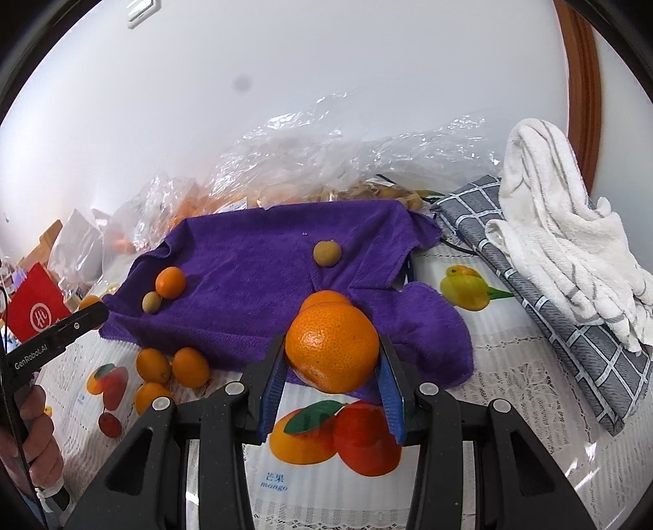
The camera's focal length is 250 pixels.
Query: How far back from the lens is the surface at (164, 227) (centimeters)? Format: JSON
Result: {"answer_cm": 33.7}
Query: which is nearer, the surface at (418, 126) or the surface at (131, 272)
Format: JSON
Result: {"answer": "surface at (131, 272)"}
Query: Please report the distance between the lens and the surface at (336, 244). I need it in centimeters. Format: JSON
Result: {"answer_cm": 24.7}
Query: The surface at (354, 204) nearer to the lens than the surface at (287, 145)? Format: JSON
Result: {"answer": true}
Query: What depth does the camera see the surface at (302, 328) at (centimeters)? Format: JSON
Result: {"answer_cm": 9.9}
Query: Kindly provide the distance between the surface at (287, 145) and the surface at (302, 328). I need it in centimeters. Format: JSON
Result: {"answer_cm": 32.8}
